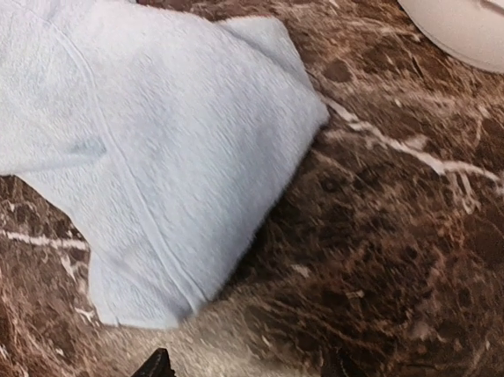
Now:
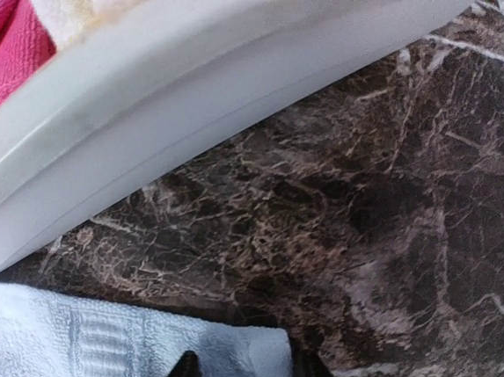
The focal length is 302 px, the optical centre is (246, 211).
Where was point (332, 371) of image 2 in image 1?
on the gripper
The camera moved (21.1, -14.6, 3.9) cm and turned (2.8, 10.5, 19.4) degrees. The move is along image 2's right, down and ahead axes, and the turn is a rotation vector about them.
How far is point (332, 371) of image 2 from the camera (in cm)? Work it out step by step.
Same point in image 1: it moves with the camera, so can't triangulate
Depth ≈ 9.4 cm
